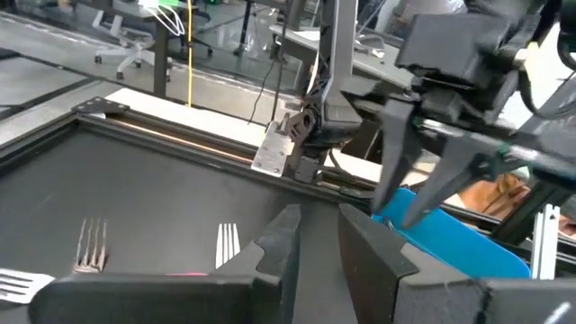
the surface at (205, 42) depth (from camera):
340.0cm
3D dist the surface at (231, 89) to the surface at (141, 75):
82.5cm
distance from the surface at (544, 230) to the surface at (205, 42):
361.3cm
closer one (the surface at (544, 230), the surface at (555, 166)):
the surface at (555, 166)
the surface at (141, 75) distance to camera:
265.6cm
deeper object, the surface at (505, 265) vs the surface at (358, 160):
the surface at (358, 160)
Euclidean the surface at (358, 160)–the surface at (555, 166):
43.2cm
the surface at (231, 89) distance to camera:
294.2cm
